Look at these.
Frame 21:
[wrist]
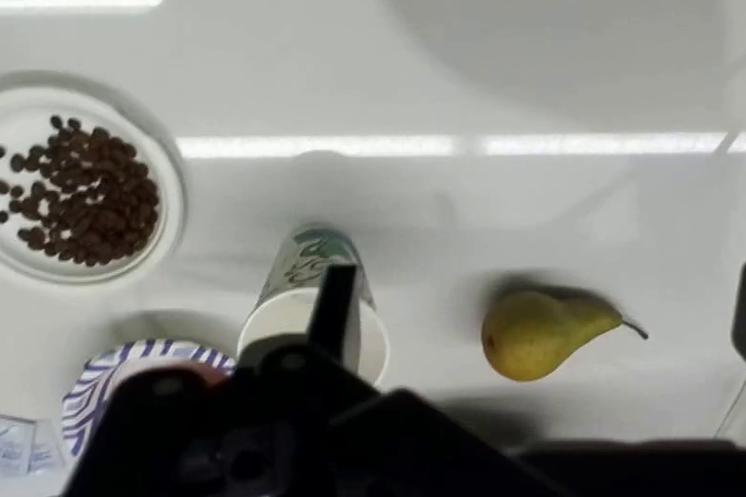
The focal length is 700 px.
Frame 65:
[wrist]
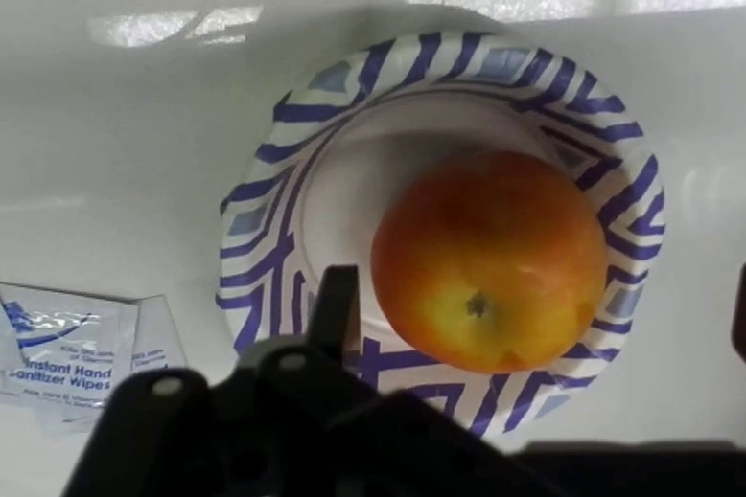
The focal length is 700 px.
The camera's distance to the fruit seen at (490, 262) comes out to 204 mm.
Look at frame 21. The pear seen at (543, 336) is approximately 57 mm in width.
